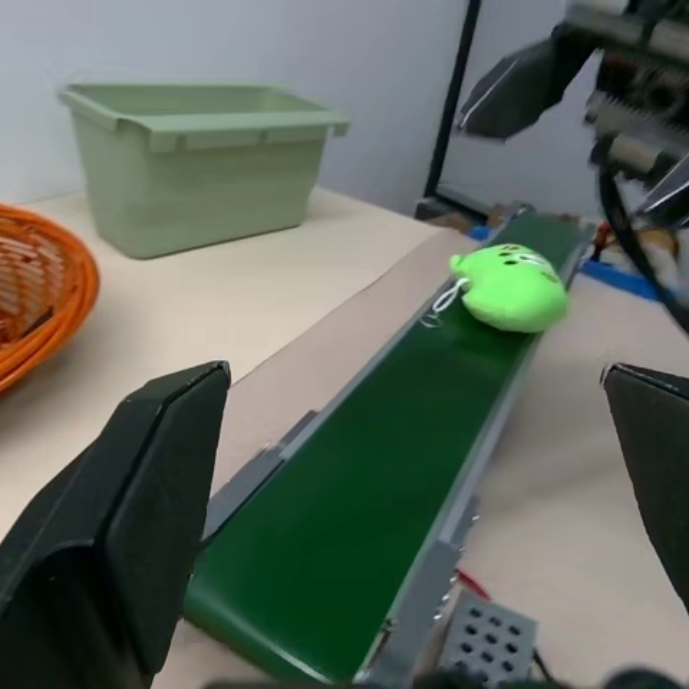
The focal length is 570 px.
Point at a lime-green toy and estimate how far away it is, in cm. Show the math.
Location: (516, 293)
Edges: (464, 302), (559, 278)
Apparent span = sqrt((559 - 464)^2 + (302 - 278)^2) = 98 px
Actual span ≈ 6.9 cm
Depth = focal length * actual span / apparent span = 570 * 6.9 / 98 = 40.1 cm
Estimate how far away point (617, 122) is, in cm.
21.6
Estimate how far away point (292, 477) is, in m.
0.265
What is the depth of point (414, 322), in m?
0.414
